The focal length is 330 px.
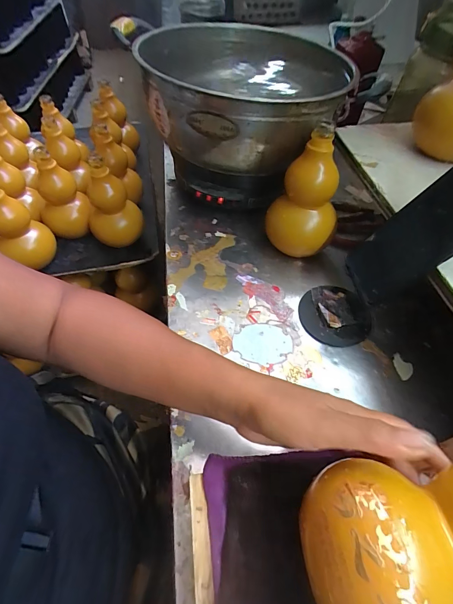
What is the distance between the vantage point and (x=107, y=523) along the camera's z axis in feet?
1.002

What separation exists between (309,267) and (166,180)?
11.73 inches

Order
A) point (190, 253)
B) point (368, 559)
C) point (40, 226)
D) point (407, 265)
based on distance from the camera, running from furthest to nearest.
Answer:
point (40, 226) > point (190, 253) > point (407, 265) > point (368, 559)

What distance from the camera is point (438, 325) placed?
0.427 metres

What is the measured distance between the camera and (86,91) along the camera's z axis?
5.699ft

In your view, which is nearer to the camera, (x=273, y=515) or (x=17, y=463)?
(x=17, y=463)

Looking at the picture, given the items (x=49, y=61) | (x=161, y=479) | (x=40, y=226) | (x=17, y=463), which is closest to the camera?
(x=17, y=463)

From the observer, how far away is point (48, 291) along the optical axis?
29.9 centimetres

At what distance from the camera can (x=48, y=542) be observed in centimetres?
25.7

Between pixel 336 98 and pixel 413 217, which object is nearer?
pixel 413 217

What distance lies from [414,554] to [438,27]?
69.2 centimetres

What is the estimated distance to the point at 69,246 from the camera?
663 millimetres

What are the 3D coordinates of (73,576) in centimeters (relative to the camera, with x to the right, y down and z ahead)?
(-12.2, 21.9, 26.6)

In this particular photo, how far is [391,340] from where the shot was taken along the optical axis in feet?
1.360

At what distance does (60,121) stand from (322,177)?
22.41 inches

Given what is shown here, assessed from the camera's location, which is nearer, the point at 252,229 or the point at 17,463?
the point at 17,463

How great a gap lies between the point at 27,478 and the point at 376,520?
21.9cm

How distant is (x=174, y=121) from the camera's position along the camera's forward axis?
44.2cm

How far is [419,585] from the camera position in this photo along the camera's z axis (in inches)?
6.39

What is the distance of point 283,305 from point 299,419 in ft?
0.770

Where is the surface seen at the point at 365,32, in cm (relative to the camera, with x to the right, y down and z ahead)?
(25.6, -49.6, 61.1)

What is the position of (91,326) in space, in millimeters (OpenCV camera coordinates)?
(-121, 22, 300)

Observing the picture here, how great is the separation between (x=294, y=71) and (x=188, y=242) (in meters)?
0.307
